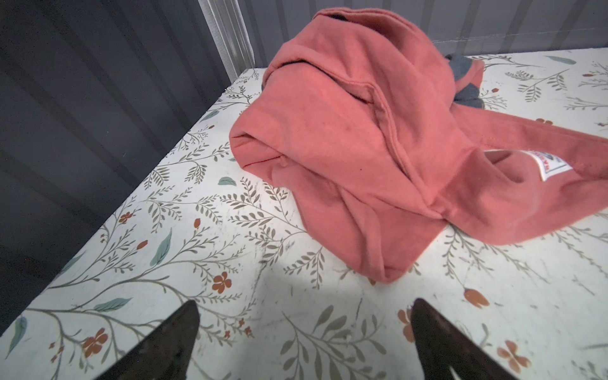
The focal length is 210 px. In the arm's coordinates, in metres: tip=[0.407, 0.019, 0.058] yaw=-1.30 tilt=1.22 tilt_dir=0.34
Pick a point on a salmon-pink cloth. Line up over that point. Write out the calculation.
Salmon-pink cloth: pixel (355, 131)
Where the gripper would land: (315, 335)
Gap right in the picture ≈ 0.041 m
Gap up in the picture ≈ 0.105 m
Picture right, in the arm's axes = (cos(yaw), sin(yaw)) = (cos(-1.30), sin(-1.30)) = (0.267, -0.964)
Picture up, in the arm's axes = (-sin(yaw), cos(yaw)) = (0.964, 0.267)
Move = gap right × picture right + gap up × picture up = 0.041 × (0.267, -0.964) + 0.105 × (0.964, 0.267) = (0.112, -0.011) m
Target = tip + move = (0.407, 0.019) + (0.112, -0.011) = (0.519, 0.008) m
Distance to move = √(0.112² + (-0.011)²) = 0.113 m
Lined up before moving (within 0.02 m)? 0.113 ≥ 0.02, so no
